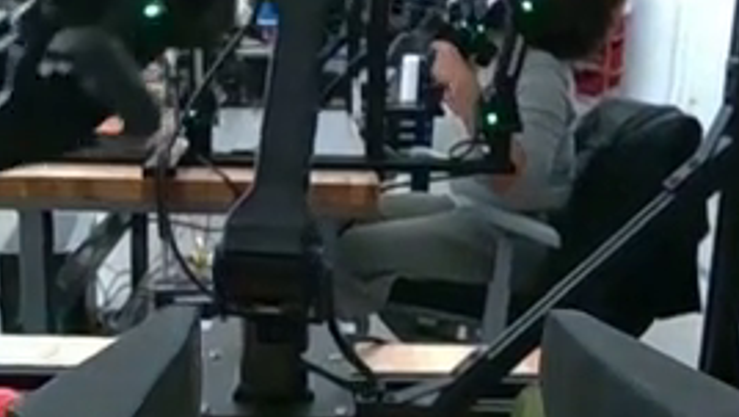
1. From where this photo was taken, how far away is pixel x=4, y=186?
66.8 inches
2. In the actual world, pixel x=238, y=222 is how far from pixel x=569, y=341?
23.2 inches
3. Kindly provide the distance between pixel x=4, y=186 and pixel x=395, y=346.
44.8 inches
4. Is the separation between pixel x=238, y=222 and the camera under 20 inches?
no
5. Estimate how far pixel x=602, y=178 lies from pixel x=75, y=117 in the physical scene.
52.7 inches
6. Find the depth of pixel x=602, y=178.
65.6 inches
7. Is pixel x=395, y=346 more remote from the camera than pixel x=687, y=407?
yes
